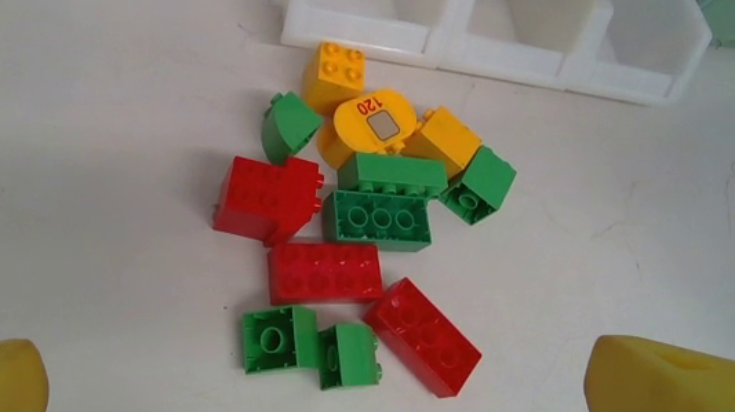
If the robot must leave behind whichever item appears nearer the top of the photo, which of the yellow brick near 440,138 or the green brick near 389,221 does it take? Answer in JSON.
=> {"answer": "the green brick"}
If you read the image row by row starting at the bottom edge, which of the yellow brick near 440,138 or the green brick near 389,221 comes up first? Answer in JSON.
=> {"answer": "the green brick"}
